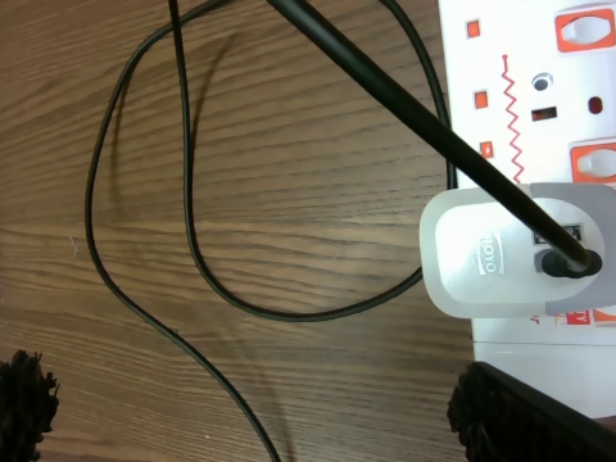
### What's the hand-relative offset to the socket near <548, 77>?
1. 12cm left, 6cm up, 11cm forward
2. 12cm left, 6cm down, 11cm forward
3. 12cm right, 6cm up, 11cm forward
4. 12cm right, 6cm down, 11cm forward
3

### To get my fingers lined up with the white plug adapter near <490, 250>, which way and how far do I move sideways?
1. 8cm right
2. 8cm left
1

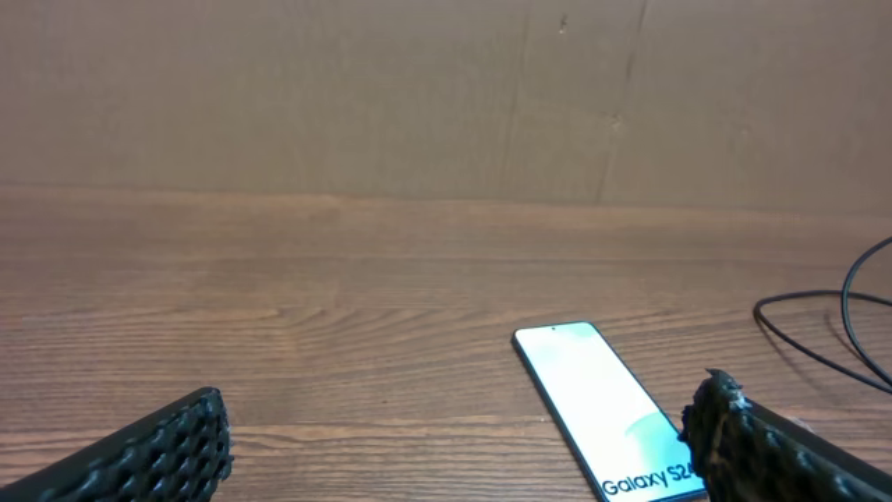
### To get my fingers lined up with the phone near <600, 406>, which way and how far do I move sideways?
1. 11cm left
2. 11cm right
2

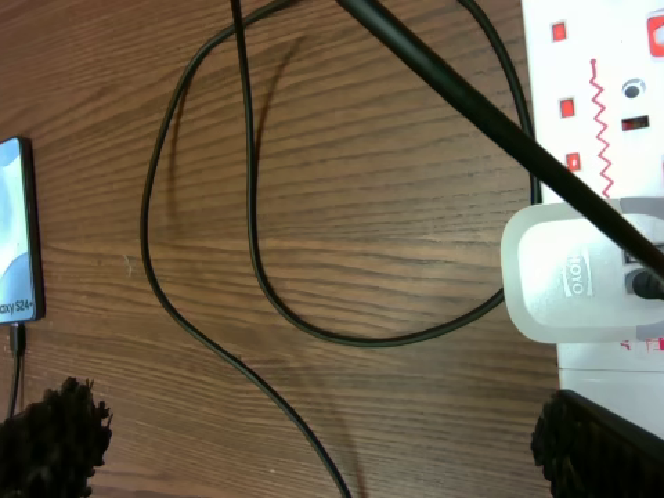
### To get my fingers lined up with the white adapter near <584, 278>, which way and how far do I move sideways?
1. 8cm right
2. 8cm left
1

